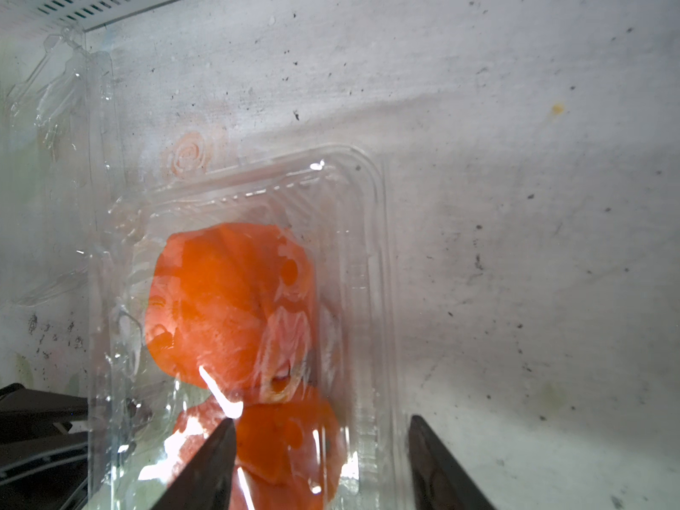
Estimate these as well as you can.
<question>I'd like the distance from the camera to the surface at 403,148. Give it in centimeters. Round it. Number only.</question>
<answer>15</answer>
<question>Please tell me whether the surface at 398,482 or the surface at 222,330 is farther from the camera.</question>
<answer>surface at 398,482</answer>
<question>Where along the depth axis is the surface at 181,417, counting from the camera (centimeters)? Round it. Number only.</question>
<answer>12</answer>
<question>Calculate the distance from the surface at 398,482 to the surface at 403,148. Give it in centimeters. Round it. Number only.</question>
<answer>16</answer>
